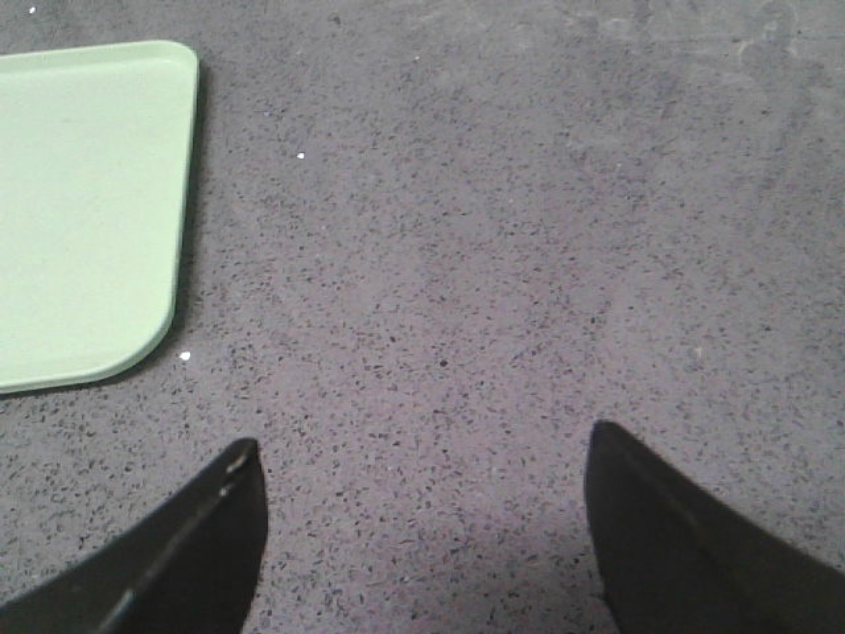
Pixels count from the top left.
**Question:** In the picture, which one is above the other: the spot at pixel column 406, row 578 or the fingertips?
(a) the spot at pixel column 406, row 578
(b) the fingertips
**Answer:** (b)

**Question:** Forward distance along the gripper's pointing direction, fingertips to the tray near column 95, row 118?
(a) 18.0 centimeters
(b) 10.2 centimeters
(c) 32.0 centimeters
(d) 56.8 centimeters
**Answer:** (c)

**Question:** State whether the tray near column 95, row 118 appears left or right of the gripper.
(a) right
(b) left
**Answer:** (b)

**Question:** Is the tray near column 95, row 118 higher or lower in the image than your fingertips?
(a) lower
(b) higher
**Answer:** (b)

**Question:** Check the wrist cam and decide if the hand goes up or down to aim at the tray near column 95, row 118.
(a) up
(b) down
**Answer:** (a)

